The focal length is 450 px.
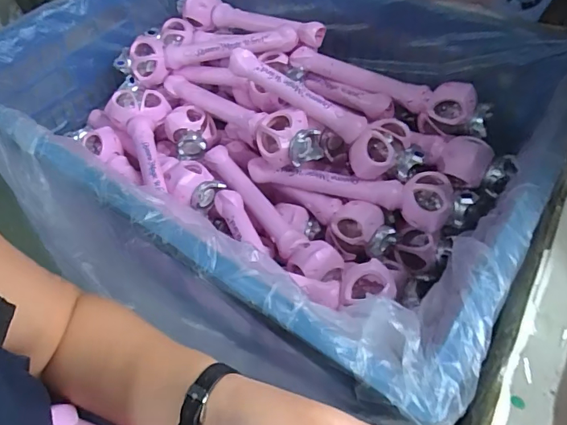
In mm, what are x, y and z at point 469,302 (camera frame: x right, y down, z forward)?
(160, 77, 434)

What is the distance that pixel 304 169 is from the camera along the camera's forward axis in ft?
2.607

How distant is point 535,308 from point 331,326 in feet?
0.635

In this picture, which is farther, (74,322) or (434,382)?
(434,382)

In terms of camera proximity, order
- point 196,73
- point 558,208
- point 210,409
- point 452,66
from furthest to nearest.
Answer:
point 196,73 > point 452,66 > point 558,208 > point 210,409

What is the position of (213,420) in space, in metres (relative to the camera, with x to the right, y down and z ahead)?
(-0.040, 0.114, 0.260)

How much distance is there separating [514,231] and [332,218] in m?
0.342

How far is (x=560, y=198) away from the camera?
526 millimetres

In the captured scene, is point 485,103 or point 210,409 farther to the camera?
point 485,103

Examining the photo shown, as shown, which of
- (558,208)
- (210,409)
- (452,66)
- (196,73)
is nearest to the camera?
(210,409)

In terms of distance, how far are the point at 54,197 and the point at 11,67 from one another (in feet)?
1.124

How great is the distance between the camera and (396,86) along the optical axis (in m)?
0.814

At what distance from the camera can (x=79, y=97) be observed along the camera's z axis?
2.773 feet

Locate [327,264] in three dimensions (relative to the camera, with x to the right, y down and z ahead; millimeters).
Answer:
(61, 75, 697)

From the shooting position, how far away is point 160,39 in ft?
2.865

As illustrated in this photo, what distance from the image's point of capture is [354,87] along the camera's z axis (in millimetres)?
853

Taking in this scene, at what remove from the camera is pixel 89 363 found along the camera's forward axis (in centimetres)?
31.6

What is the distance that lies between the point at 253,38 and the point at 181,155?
10.32 inches

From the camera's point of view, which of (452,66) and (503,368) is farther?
(452,66)

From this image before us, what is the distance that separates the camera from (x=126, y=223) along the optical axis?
0.505 m

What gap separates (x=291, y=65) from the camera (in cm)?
87.1

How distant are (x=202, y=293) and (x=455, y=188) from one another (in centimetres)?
45.7

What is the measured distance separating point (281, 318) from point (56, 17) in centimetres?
67.3
